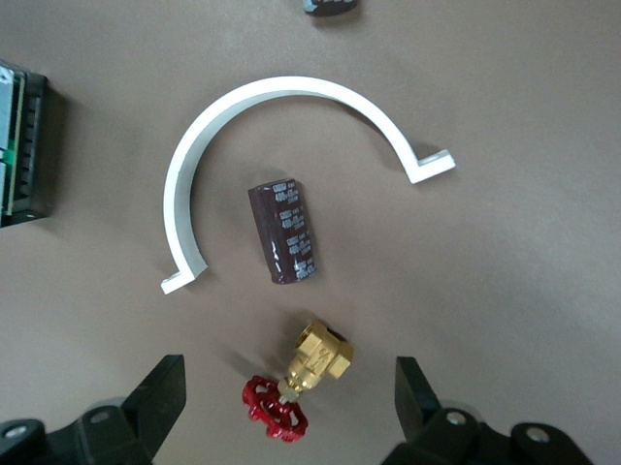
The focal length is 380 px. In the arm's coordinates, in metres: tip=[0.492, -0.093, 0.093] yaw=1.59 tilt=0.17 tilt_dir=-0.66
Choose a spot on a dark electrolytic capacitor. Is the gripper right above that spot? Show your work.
Dark electrolytic capacitor: at (277, 205)
Where the gripper would land: (314, 294)
Gap right in the picture ≈ -0.018 m
Gap up in the picture ≈ 0.065 m
Picture right, in the arm's axes = (cos(yaw), sin(yaw)) = (cos(1.59), sin(1.59)) = (-0.019, 1.000)
Picture up, in the arm's axes = (-sin(yaw), cos(yaw)) = (-1.000, -0.019)
Move = gap right · picture right + gap up · picture up = -0.018 · (-0.019, 1.000) + 0.065 · (-1.000, -0.019) = (-0.065, -0.019) m
Target = tip + move = (0.492, -0.093) + (-0.065, -0.019) = (0.427, -0.112) m
Length of the move = √((-0.065)² + (-0.019)²) = 0.068 m
Lined up (within 0.02 m)? 0.068 ≥ 0.02, so no
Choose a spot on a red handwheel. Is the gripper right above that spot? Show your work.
Red handwheel: at (275, 414)
Where the gripper would land: (314, 294)
Gap right in the picture ≈ -0.023 m
Gap up in the picture ≈ -0.074 m
Picture right, in the arm's axes = (cos(yaw), sin(yaw)) = (cos(1.59), sin(1.59)) = (-0.019, 1.000)
Picture up, in the arm's axes = (-sin(yaw), cos(yaw)) = (-1.000, -0.019)
Move = gap right · picture right + gap up · picture up = -0.023 · (-0.019, 1.000) + (-0.074) · (-1.000, -0.019) = (0.074, -0.022) m
Target = tip + move = (0.492, -0.093) + (0.074, -0.022) = (0.566, -0.115) m
Length of the move = √(0.074² + (-0.022)²) = 0.077 m
Lined up (within 0.02 m)? 0.077 ≥ 0.02, so no
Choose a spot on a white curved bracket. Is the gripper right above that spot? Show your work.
White curved bracket: at (250, 94)
Where the gripper would land: (314, 294)
Gap right in the picture ≈ -0.032 m
Gap up in the picture ≈ 0.129 m
Picture right, in the arm's axes = (cos(yaw), sin(yaw)) = (cos(1.59), sin(1.59)) = (-0.019, 1.000)
Picture up, in the arm's axes = (-sin(yaw), cos(yaw)) = (-1.000, -0.019)
Move = gap right · picture right + gap up · picture up = -0.032 · (-0.019, 1.000) + 0.129 · (-1.000, -0.019) = (-0.128, -0.034) m
Target = tip + move = (0.492, -0.093) + (-0.128, -0.034) = (0.364, -0.127) m
Length of the move = √((-0.128)² + (-0.034)²) = 0.132 m
Lined up (within 0.02 m)? 0.132 ≥ 0.02, so no
